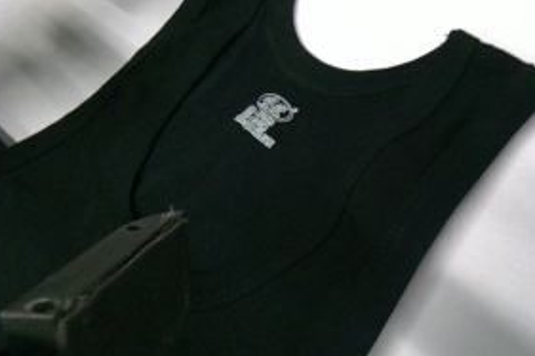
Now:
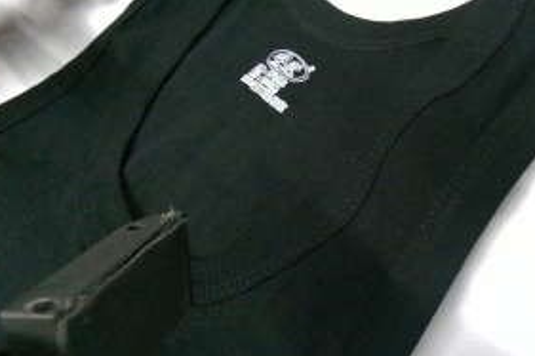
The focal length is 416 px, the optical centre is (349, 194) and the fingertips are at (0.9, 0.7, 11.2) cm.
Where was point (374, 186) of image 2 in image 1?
[345, 210]
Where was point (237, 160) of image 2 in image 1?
[231, 189]
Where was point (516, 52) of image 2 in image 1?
[460, 99]
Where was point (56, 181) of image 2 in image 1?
[74, 208]
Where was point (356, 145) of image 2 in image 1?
[331, 176]
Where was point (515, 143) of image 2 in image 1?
[455, 175]
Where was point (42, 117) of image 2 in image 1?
[59, 151]
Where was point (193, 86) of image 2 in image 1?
[193, 124]
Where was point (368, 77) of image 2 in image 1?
[342, 118]
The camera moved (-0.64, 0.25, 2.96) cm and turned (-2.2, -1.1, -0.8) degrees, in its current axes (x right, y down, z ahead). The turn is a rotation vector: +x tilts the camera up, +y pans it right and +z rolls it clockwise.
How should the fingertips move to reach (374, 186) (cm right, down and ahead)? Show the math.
Same point in image 1: (345, 210)
Lens distortion: small
Without the rotation = (345, 210) rotated by (2.2, 1.1, 0.8) degrees = (353, 194)
Disparity in x = 353 - 374 = -21 px
Pixels from centre = 353 - 349 = 4 px
Depth = (focal length * move right - pixels from centre * move ahead) / disparity = (416 * (-0.64) - 4 * 2.96) / (-21) = (-266.24 - 11.84) / (-21) = -278.08 / (-21) = 13.2 cm
Right of the camera = (x - centre x) * depth / focal length = (374 - 349) * 13.2 / 416 = 0.8 cm
Down from the camera = (y - centre y) * depth / focal length = (186 - 194) * 13.2 / 416 = -0.3 cm
From the fingertips = (right, down, depth) - fingertips = (0.8, -0.3, 13.2) - (0.9, 0.7, 11.2) = (-0.1, -1.0, 2.0) cm
Would the fingertips close on that exact spot? no
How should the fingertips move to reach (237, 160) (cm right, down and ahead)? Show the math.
Same point in image 1: (231, 189)
Lens distortion: small
Without the rotation = (231, 189) rotated by (2.2, 1.1, 0.8) degrees = (240, 171)
Disparity in y = 171 - 160 = 11 px
Pixels from centre = 171 - 194 = -23 px
Depth = (focal length * move down - pixels from centre * move ahead) / disparity = (416 * 0.25 - (-23) * 2.96) / 11 = (104 - (-68.08)) / 11 = 172.08 / 11 = 15.6 cm
Right of the camera = (x - centre x) * depth / focal length = (237 - 349) * 15.6 / 416 = -4.2 cm
Down from the camera = (y - centre y) * depth / focal length = (160 - 194) * 15.6 / 416 = -1.3 cm
From the fingertips = (right, down, depth) - fingertips = (-4.2, -1.3, 15.6) - (0.9, 0.7, 11.2) = (-5.1, -2.0, 4.4) cm
Would the fingertips close on that exact spot? no
